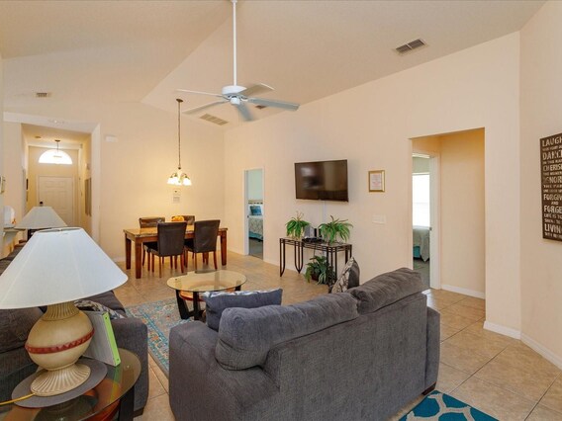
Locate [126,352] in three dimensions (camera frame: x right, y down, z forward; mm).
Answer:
(-820, 751, 1641)

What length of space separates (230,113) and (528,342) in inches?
239

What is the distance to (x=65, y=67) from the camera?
4.23 meters

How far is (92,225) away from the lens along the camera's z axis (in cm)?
707

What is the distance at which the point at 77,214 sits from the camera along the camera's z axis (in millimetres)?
9645

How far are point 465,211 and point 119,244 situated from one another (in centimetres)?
654

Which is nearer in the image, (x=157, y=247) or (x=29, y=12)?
(x=29, y=12)

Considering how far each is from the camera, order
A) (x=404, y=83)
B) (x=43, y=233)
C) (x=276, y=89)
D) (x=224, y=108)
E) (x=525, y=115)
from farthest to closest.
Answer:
(x=224, y=108) > (x=276, y=89) > (x=404, y=83) > (x=525, y=115) > (x=43, y=233)

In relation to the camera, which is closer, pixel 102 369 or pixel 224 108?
pixel 102 369

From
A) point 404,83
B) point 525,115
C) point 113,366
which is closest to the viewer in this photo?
point 113,366

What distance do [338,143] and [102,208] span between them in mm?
5004

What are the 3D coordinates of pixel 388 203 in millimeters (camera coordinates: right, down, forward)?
(1521, -106, 4554)

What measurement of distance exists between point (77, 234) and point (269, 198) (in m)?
5.38

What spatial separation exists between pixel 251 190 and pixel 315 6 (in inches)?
338

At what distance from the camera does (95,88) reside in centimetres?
542

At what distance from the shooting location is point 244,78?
4938 millimetres

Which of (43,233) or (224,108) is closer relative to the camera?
(43,233)

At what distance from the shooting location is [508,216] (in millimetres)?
3380

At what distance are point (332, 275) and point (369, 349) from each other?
10.6 feet

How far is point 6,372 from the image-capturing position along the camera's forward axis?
1512 millimetres

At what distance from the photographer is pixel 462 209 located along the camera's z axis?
462cm

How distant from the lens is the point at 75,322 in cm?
128

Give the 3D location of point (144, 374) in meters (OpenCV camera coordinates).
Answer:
(-0.91, 1.09, 2.07)
